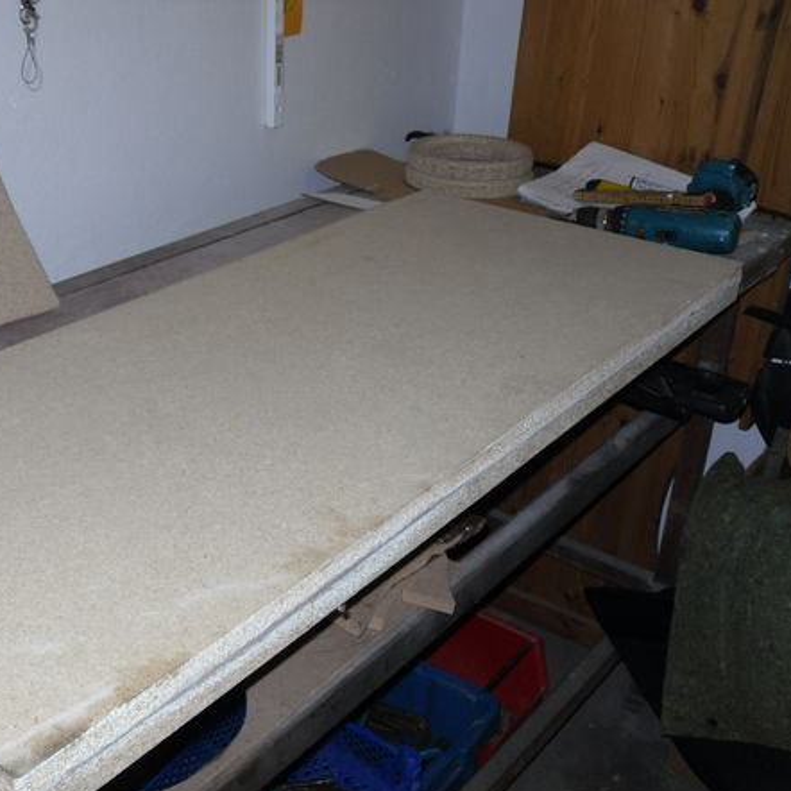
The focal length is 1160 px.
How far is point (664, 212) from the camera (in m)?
1.730
